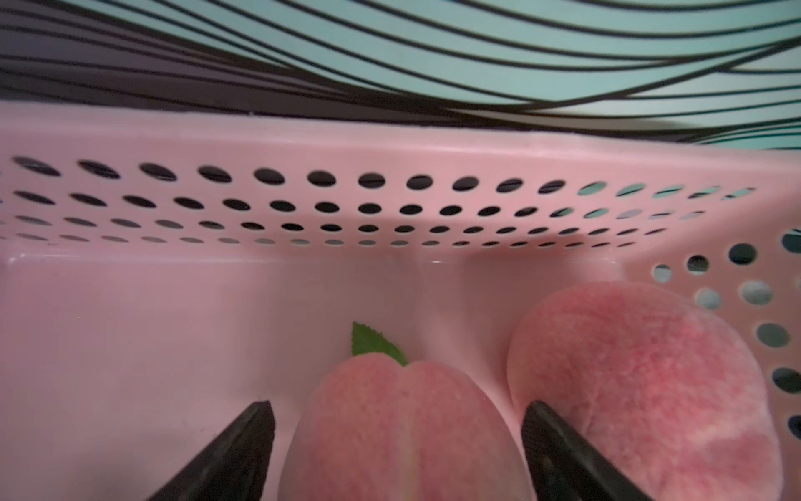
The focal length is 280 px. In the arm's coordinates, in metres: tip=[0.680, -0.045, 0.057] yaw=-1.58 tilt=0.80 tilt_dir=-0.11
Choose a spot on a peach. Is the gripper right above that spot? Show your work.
Peach: at (401, 432)
Going straight down, the gripper lands at: (395, 414)
Gap right in the picture ~ -0.001 m
Gap up in the picture ~ 0.000 m
Picture right, in the arm's axes = (cos(yaw), sin(yaw)) = (cos(-1.58), sin(-1.58)) = (-0.009, -1.000)
Picture up, in the arm's axes = (-sin(yaw), cos(yaw)) = (1.000, -0.009)
Move = gap right * picture right + gap up * picture up = -0.001 * (-0.009, -1.000) + 0.000 * (1.000, -0.009) = (0.000, 0.001) m
Target = tip + move = (0.680, -0.045) + (0.000, 0.001) = (0.680, -0.044) m
Length of the move = sqrt(0.000**2 + 0.001**2) = 0.001 m
Lined up (within 0.02 m)? 0.001 < 0.02, so yes
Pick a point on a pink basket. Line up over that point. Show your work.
Pink basket: at (204, 241)
Going straight down, the gripper lands at: (395, 414)
Gap right in the picture ~ -0.080 m
Gap up in the picture ~ 0.061 m
Picture right, in the arm's axes = (cos(yaw), sin(yaw)) = (cos(-1.58), sin(-1.58)) = (-0.009, -1.000)
Picture up, in the arm's axes = (-sin(yaw), cos(yaw)) = (1.000, -0.009)
Move = gap right * picture right + gap up * picture up = -0.080 * (-0.009, -1.000) + 0.061 * (1.000, -0.009) = (0.062, 0.079) m
Target = tip + move = (0.680, -0.045) + (0.062, 0.079) = (0.742, 0.034) m
Length of the move = sqrt(0.062**2 + 0.079**2) = 0.100 m
Lined up before moving (within 0.02 m)? 0.100 >= 0.02, so no
